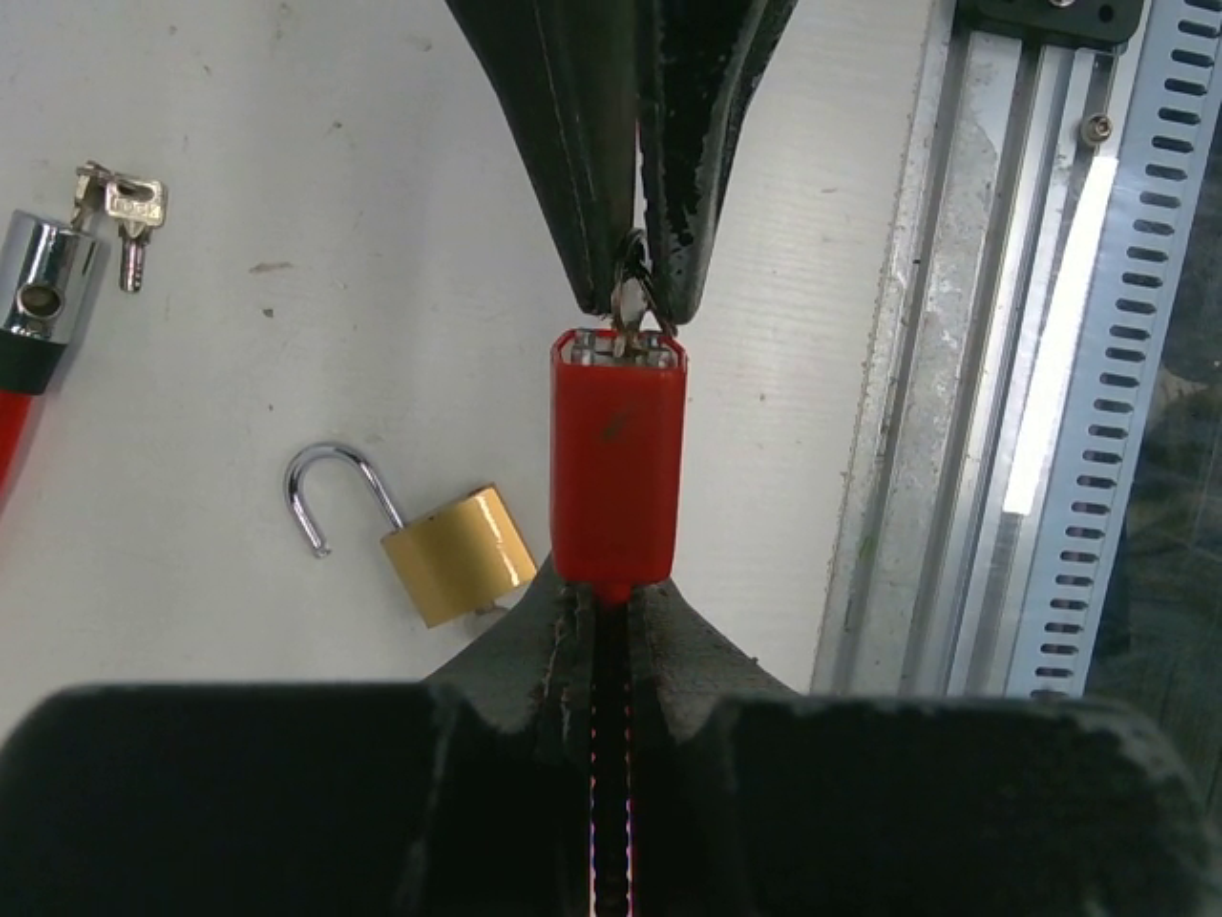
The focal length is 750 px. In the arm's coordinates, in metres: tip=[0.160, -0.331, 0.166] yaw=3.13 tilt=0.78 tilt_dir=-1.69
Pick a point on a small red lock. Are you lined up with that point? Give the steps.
Small red lock: pixel (617, 405)
Going straight down, the gripper lands at: (581, 474)
Offset right in the image ≈ -0.003 m
Offset up in the image ≈ 0.031 m
Image right, in the arm's axes = (cos(yaw), sin(yaw)) = (cos(3.13), sin(3.13)) = (-1.000, 0.012)
Image up, in the arm's axes = (-sin(yaw), cos(yaw)) = (-0.012, -1.000)
Move = offset right × image right + offset up × image up = -0.003 × (-1.000, 0.012) + 0.031 × (-0.012, -1.000) = (0.003, -0.031) m
New position = tip + move = (0.160, -0.331) + (0.003, -0.031) = (0.163, -0.362) m
Distance to move = √(0.003² + (-0.031)²) = 0.031 m
Lined up (within 0.02 m)? 0.031 ≥ 0.02, so no
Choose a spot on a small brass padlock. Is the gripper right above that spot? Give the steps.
Small brass padlock: pixel (464, 554)
Going straight down, the gripper lands at: (581, 474)
Offset right in the image ≈ -0.045 m
Offset up in the image ≈ -0.029 m
Image right, in the arm's axes = (cos(yaw), sin(yaw)) = (cos(3.13), sin(3.13)) = (-1.000, 0.012)
Image up, in the arm's axes = (-sin(yaw), cos(yaw)) = (-0.012, -1.000)
Move = offset right × image right + offset up × image up = -0.045 × (-1.000, 0.012) + (-0.029) × (-0.012, -1.000) = (0.045, 0.028) m
New position = tip + move = (0.160, -0.331) + (0.045, 0.028) = (0.205, -0.303) m
Distance to move = √(0.045² + 0.028²) = 0.053 m
Lined up (within 0.02 m)? 0.053 ≥ 0.02, so no
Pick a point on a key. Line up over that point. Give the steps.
Key: pixel (134, 199)
Going straight down, the gripper lands at: (581, 474)
Offset right in the image ≈ -0.159 m
Offset up in the image ≈ 0.101 m
Image right, in the arm's axes = (cos(yaw), sin(yaw)) = (cos(3.13), sin(3.13)) = (-1.000, 0.012)
Image up, in the arm's axes = (-sin(yaw), cos(yaw)) = (-0.012, -1.000)
Move = offset right × image right + offset up × image up = -0.159 × (-1.000, 0.012) + 0.101 × (-0.012, -1.000) = (0.158, -0.103) m
New position = tip + move = (0.160, -0.331) + (0.158, -0.103) = (0.318, -0.434) m
Distance to move = √(0.158² + (-0.103)²) = 0.189 m
Lined up before the move (within 0.02 m)? 0.189 ≥ 0.02, so no
